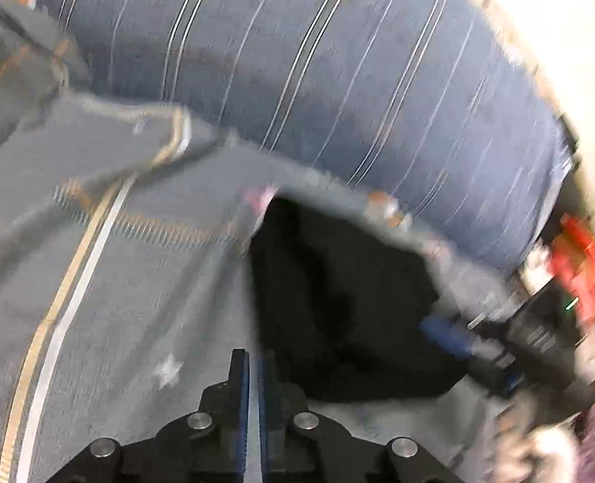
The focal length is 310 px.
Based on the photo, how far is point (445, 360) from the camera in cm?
23.0

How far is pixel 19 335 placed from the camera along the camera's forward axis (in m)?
0.107

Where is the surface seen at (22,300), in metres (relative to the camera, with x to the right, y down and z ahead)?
(-0.148, 0.028, 0.119)

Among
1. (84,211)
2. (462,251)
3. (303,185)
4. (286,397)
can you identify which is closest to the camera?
(286,397)

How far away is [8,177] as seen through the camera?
15.8cm

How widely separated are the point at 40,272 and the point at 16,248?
0.92 inches

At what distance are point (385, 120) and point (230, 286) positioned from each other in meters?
0.372

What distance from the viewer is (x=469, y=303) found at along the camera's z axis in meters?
0.423

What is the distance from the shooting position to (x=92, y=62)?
0.282 metres

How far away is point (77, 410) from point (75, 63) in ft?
1.192

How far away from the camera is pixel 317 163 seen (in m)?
0.465

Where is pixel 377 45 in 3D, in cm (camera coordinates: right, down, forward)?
(12.5, -28.5, 38.1)

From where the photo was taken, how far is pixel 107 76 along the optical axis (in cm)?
30.3

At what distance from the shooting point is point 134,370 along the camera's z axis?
0.440 ft

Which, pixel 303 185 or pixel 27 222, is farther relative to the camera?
pixel 303 185

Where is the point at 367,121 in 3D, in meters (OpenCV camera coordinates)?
(0.108, -0.179, 0.438)

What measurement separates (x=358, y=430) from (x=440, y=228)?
0.504m

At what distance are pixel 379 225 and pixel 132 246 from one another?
1.104 feet

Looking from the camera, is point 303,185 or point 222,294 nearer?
point 222,294

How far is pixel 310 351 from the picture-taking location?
0.175 metres

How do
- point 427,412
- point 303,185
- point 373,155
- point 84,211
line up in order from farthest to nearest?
point 373,155 > point 303,185 > point 427,412 > point 84,211

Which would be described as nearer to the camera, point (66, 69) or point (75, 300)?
point (75, 300)

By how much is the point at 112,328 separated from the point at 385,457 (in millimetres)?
147
